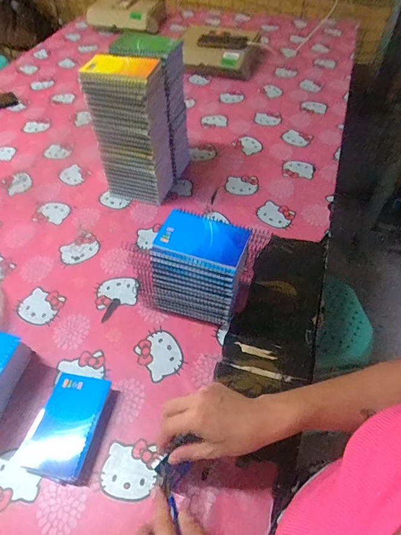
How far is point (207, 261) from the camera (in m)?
0.551
